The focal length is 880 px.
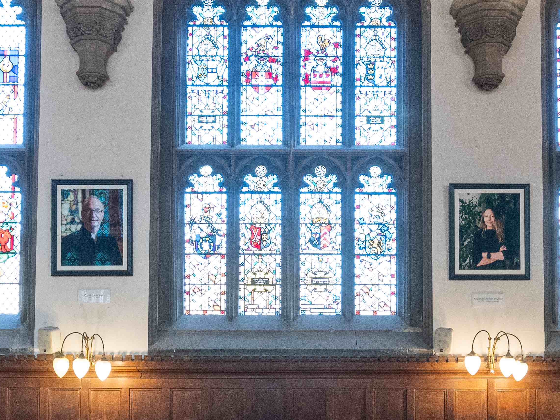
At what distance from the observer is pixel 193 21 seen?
1085 centimetres

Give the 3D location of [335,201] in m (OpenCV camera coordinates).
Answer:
(0.66, -0.08, 10.44)

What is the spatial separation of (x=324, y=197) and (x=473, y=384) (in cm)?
276

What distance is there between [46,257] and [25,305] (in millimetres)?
651

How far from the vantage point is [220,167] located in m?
10.5

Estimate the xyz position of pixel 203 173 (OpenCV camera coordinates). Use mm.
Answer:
(-906, -413, 10494)

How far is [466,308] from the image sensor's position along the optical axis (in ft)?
32.3

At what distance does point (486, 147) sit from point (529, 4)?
5.82 ft

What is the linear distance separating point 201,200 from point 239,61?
68.4 inches

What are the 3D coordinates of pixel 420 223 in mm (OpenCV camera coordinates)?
(1627, 171, 10218)

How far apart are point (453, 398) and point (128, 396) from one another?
3.60 meters

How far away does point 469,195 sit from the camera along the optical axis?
9.99 metres

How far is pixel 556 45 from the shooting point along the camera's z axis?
35.3 ft

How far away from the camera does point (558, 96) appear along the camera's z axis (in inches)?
419

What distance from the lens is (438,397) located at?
379 inches

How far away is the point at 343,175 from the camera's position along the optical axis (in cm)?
1043

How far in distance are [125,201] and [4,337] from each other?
207 cm

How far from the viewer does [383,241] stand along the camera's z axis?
10359 mm
